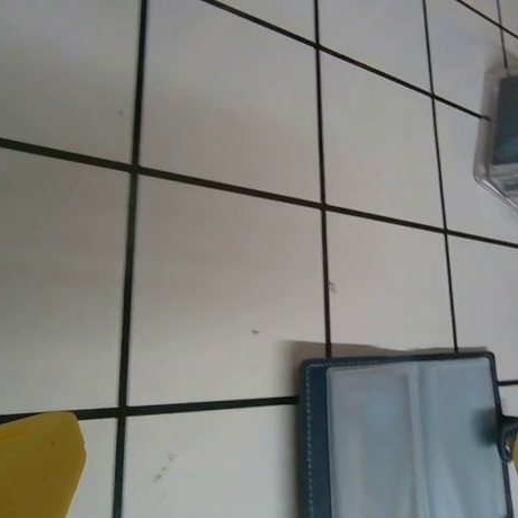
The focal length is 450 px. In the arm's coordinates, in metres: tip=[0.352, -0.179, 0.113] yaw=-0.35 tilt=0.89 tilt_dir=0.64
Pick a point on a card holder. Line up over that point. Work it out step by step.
Card holder: pixel (408, 450)
Going straight down, the gripper lands at: (154, 411)
Offset right in the image ≈ 0.131 m
Offset up in the image ≈ -0.024 m
Image right, in the arm's axes = (cos(yaw), sin(yaw)) = (cos(-0.35), sin(-0.35)) = (0.939, -0.343)
Image up, in the arm's axes = (-sin(yaw), cos(yaw)) = (0.343, 0.939)
Move = offset right × image right + offset up × image up = 0.131 × (0.939, -0.343) + (-0.024) × (0.343, 0.939) = (0.115, -0.067) m
Target = tip + move = (0.352, -0.179) + (0.115, -0.067) = (0.467, -0.246) m
Length of the move = √(0.115² + (-0.067)²) = 0.133 m
Lined up to begin with (within 0.02 m)? 0.133 ≥ 0.02, so no
